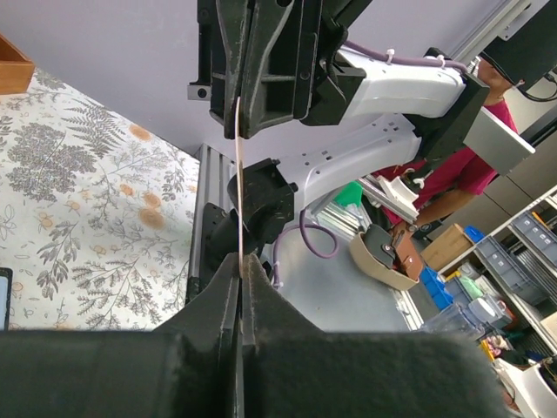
Estimate how far from the lens point column 211, row 294 is. Use a full sentence.
=> From the lens, point column 211, row 294 is about 9.7 cm away.
Point column 276, row 283 and point column 546, row 136: which of them is farther from the lens? Use a full sentence.
=> Comparing point column 276, row 283 with point column 546, row 136, the object at greater depth is point column 546, row 136.
Can you tell how far point column 278, row 256 is from the camera? Use a full sentence.
=> From the lens, point column 278, row 256 is about 65.5 cm away.
What depth does the camera see point column 392, row 31 at? Use a full sentence.
=> Point column 392, row 31 is at a depth of 72.0 cm.
What distance separates point column 88, row 37 from the camera? Use a full sentence.
=> In this image, the depth of point column 88, row 37 is roughly 62.4 cm.
Is the gap between the camera and point column 329, row 37 smaller than 16 cm?
=> Nope
From point column 329, row 37, how far is point column 278, row 256? Use a full sentence.
=> Measured point to point, point column 329, row 37 and point column 278, row 256 are 40.6 cm apart.
